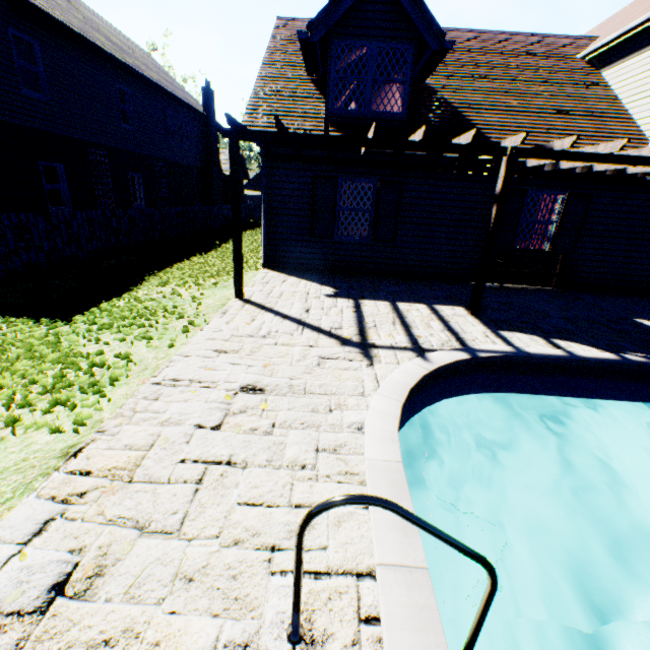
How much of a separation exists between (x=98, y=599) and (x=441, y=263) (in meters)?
9.50

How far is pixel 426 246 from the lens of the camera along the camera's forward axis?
923cm

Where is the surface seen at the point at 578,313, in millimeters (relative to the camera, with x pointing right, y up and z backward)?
(5634, 260, -7227)

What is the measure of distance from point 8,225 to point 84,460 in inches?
277

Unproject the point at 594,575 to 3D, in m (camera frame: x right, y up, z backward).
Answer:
(3.66, -3.40, -4.41)

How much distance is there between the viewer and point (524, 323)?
6.33m

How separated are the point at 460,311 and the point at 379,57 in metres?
8.69

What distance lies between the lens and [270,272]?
905 cm

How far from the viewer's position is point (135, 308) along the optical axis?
5.80 meters

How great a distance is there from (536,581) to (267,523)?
4.36m

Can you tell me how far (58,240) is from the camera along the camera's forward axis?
8.02 meters

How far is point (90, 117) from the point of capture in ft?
42.0

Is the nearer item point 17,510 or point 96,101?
point 17,510

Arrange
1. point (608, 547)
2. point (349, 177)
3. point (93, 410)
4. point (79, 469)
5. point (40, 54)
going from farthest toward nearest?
1. point (40, 54)
2. point (349, 177)
3. point (608, 547)
4. point (93, 410)
5. point (79, 469)

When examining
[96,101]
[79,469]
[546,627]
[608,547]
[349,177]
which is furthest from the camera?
[96,101]

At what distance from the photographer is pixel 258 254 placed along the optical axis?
448 inches

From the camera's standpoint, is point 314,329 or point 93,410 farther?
point 314,329

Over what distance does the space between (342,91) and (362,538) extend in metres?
16.2

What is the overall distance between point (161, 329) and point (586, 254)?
10.9 m

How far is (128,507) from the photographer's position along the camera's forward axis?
86.4 inches

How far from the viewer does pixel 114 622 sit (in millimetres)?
1615

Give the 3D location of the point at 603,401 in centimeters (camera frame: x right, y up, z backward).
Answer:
(442, -122, -515)

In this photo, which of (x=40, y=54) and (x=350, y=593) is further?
(x=40, y=54)
